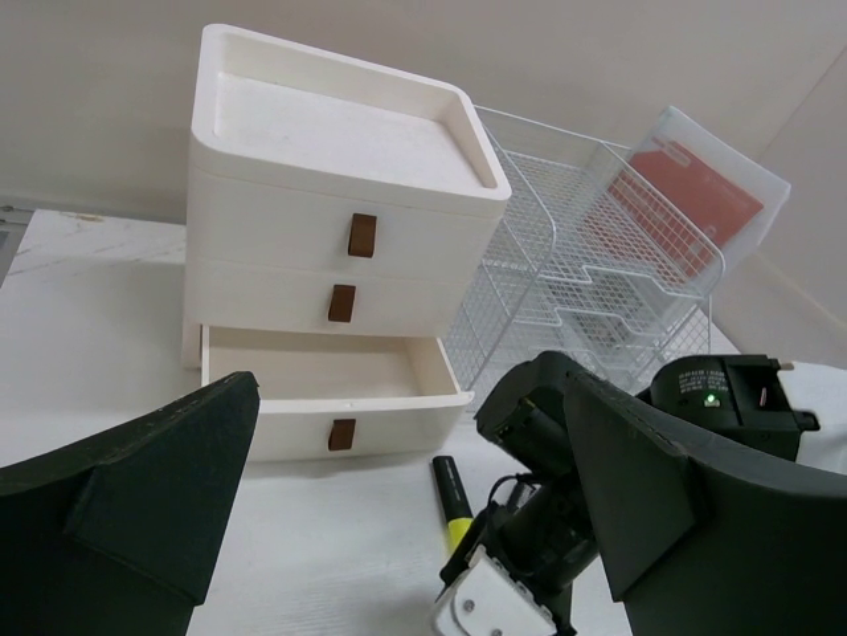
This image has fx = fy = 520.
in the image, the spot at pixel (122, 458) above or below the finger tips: below
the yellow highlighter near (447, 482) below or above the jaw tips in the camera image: below
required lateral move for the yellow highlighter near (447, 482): right
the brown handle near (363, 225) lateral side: left
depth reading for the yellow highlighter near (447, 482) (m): 0.51
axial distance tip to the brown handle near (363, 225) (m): 0.25
